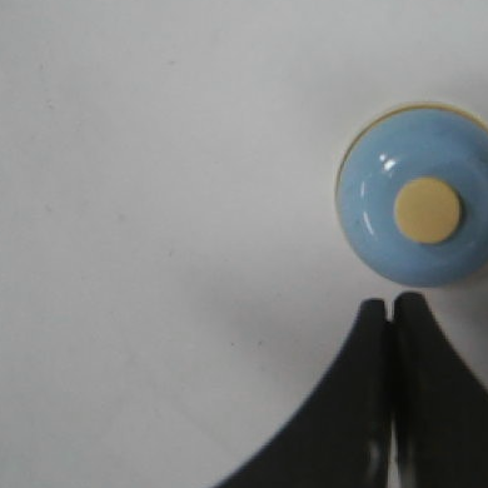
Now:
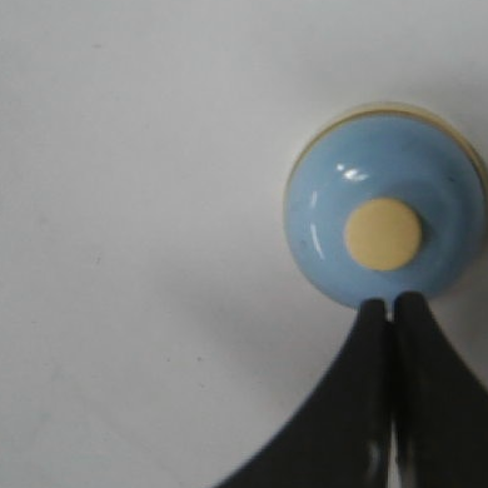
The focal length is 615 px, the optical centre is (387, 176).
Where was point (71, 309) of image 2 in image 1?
[144, 298]
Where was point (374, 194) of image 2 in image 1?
[418, 175]
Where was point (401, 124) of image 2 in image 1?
[437, 116]
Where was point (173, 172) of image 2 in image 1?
[234, 171]
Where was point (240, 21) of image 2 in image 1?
[291, 36]
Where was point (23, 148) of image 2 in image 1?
[103, 154]
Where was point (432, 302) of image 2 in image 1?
[468, 282]
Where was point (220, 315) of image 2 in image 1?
[277, 300]
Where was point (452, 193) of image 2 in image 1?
[485, 173]
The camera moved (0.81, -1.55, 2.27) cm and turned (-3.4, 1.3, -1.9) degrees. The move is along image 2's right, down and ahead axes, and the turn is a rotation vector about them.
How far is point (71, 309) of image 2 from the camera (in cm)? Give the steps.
In image 1: (144, 298)
Lens distortion: small
With the camera's turn undone = (144, 298) rotated by (3.4, -1.3, 1.9) degrees = (127, 253)
Disparity in x = 127 - 71 = 56 px
Pixels from centre = 127 - 387 = -260 px
Depth = (focal length * move right - pixels from centre * move ahead) / disparity = (615 * 0.81 - (-260) * 2.27) / 56 = (498.15 - (-590.2)) / 56 = 1088.35 / 56 = 19.4 cm
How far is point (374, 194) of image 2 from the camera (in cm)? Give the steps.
In image 1: (418, 175)
Lens distortion: small
With the camera's turn undone = (418, 175) rotated by (3.4, -1.3, 1.9) degrees = (405, 139)
Disparity in y = 139 - 194 = -55 px
Pixels from centre = 139 - 176 = -37 px
Depth = (focal length * move down - pixels from centre * move ahead) / disparity = (615 * (-1.55) - (-37) * 2.27) / (-55) = (-953.25 - (-83.99)) / (-55) = -869.26 / (-55) = 15.8 cm
